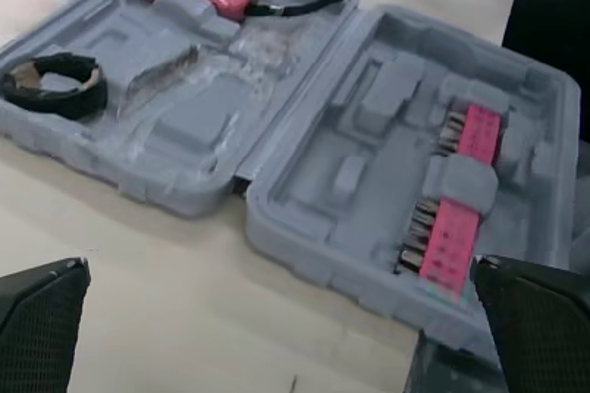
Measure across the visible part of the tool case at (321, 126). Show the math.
True size ≈ 24.9 cm
Opposite edges: (59, 8), (568, 237)
Size in the image = √((568 − 59)² + (237 − 8)²) = 558 px
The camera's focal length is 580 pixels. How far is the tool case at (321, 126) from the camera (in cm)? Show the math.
Distance from the camera = focal length × true size ÷ size in the image = 580 × 24.9 ÷ 558 = 25.9 cm
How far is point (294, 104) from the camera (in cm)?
26.2
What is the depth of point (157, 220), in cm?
22.4
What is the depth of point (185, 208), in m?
0.219
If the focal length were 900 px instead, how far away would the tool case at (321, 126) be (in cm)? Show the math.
Distance from the camera = focal length × true size ÷ size in the image = 900 × 24.9 ÷ 558 = 40.2 cm
